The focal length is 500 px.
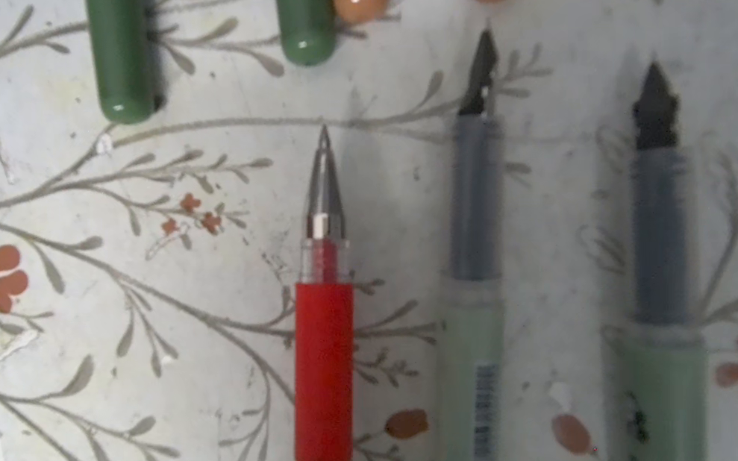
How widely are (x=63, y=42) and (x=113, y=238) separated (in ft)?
0.130

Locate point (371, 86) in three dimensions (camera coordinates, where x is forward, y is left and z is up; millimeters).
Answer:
(97, 0, 25)

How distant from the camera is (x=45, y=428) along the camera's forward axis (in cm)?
10.7

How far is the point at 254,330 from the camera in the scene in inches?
4.02

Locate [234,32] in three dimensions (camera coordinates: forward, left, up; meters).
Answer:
(0.099, 0.027, 0.036)

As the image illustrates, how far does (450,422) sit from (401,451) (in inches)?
0.67

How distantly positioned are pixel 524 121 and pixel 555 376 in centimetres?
4.5

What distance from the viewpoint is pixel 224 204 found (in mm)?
101

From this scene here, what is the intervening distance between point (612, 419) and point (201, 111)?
0.098 metres

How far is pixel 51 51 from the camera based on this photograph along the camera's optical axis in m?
0.102

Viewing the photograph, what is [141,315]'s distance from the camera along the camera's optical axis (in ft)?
0.341

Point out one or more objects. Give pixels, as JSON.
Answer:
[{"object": "red grip", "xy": [323, 371]}]

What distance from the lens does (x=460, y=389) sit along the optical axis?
89 millimetres

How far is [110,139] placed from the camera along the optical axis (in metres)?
0.102

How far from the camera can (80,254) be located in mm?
104
